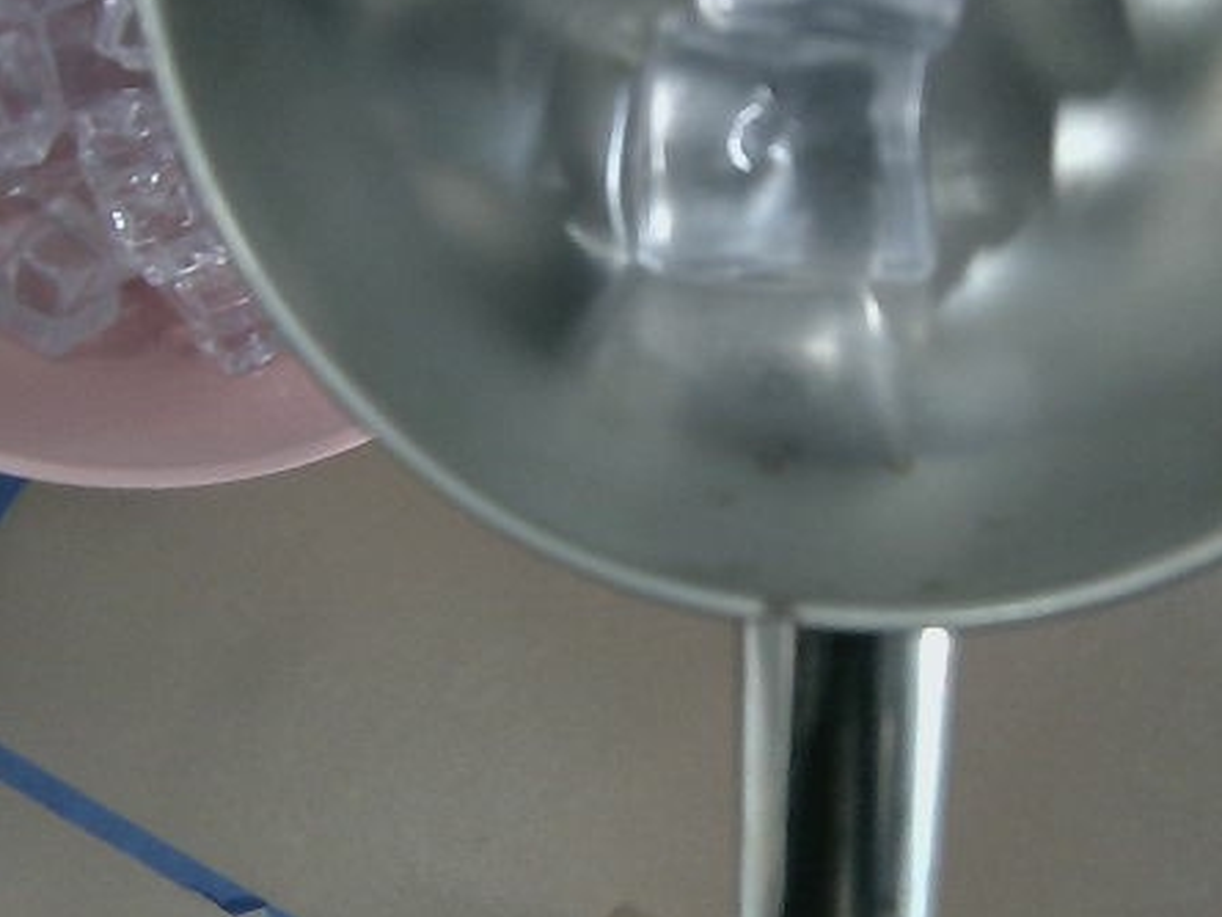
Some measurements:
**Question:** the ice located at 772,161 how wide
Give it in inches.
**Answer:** 1 in

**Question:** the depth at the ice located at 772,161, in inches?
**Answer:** 5 in

